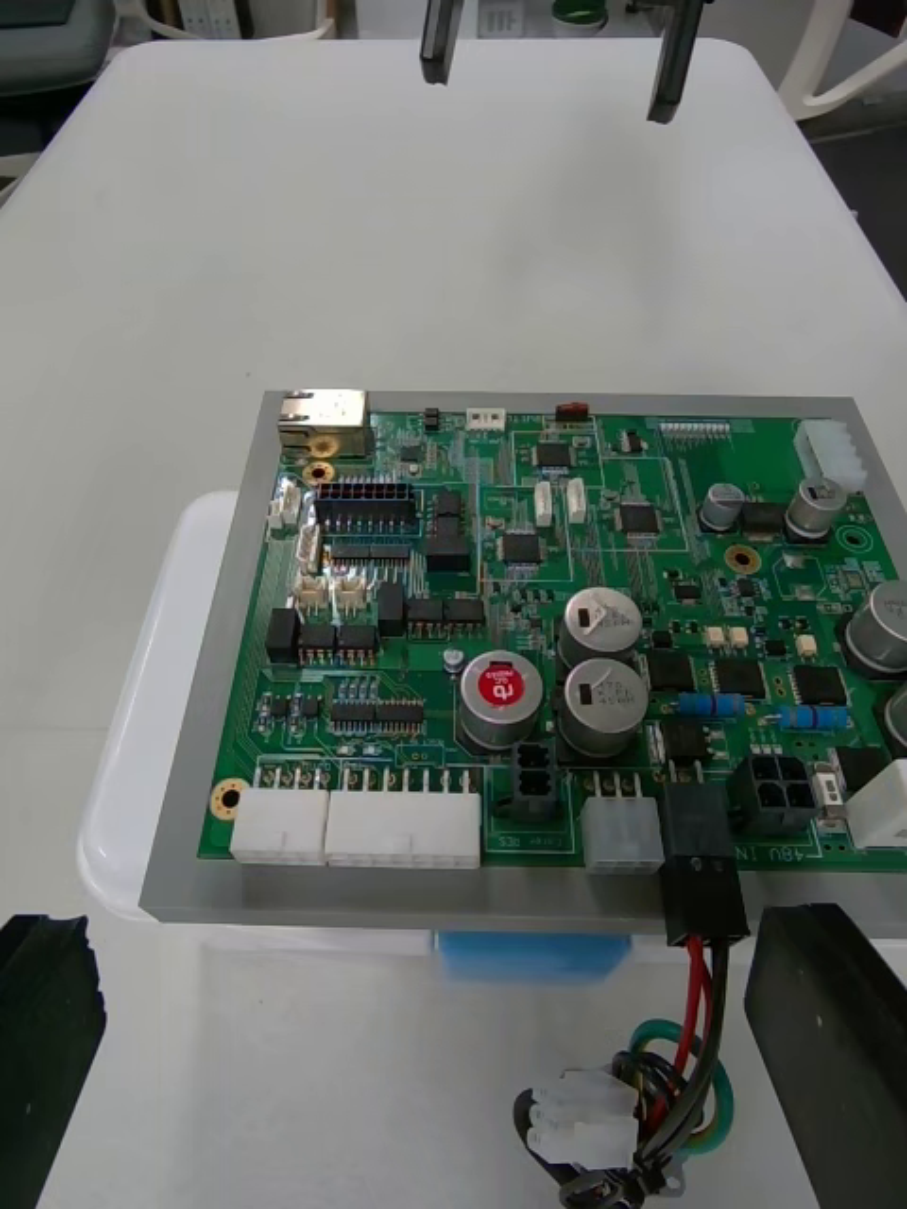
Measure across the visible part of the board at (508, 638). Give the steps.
Real size ≈ 14.8 cm
Edges: (245, 633), (840, 646)
Size in pixels = √((840 − 245)² + (646 − 633)²) = 595 px
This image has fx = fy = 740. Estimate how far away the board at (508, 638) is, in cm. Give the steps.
Depth = focal length × real size ÷ size in pixels = 740 × 14.8 ÷ 595 = 18.4 cm
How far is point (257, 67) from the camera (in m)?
0.818
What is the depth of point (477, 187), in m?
0.644
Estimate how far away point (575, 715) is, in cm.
15.6
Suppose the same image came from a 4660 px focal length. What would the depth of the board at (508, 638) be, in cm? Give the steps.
Depth = focal length × real size ÷ size in pixels = 4660 × 14.8 ÷ 595 = 115.9 cm
